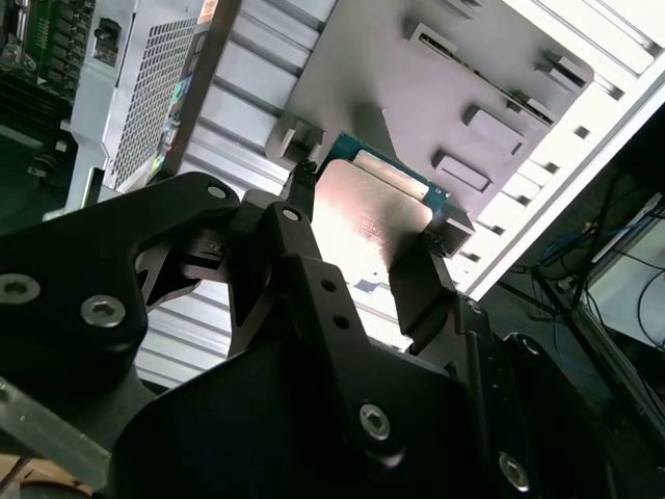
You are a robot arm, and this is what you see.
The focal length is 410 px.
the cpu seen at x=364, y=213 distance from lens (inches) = 5.8
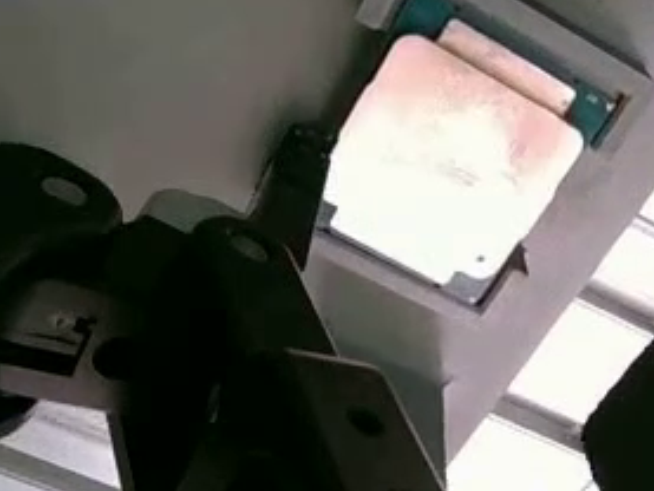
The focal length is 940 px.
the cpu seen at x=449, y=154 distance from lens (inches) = 7.3
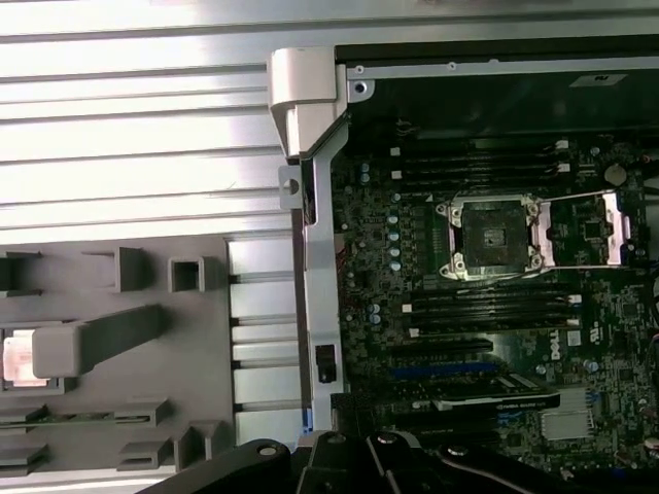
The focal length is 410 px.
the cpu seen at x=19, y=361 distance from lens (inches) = 13.9
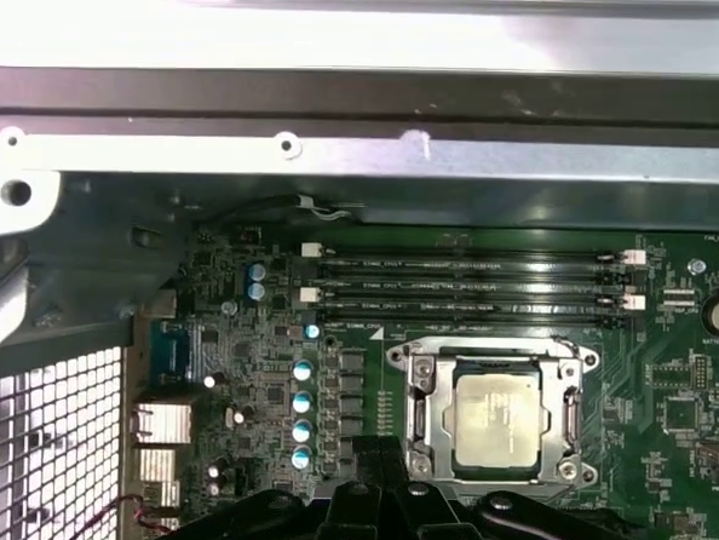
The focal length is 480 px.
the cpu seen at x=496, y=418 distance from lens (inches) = 8.9
